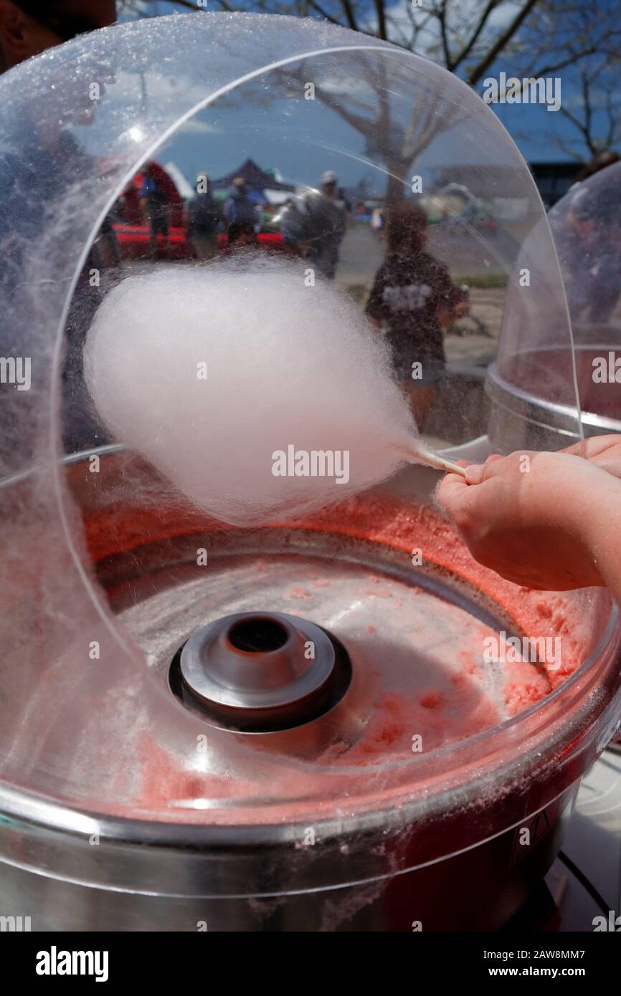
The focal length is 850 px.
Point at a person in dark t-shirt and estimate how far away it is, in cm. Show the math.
Position in the image: (414, 307)
Opposite edges: (406, 201), (422, 426)
Size in pixels = sqrt((422 - 406)^2 + (426 - 201)^2) = 226 px
True size ≈ 115.0 cm
Depth = focal length * true size / size in pixels = 850 * 115.0 / 226 = 432.5 cm
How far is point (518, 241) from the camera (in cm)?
411.8
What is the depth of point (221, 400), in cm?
321.8
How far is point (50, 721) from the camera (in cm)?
297.6
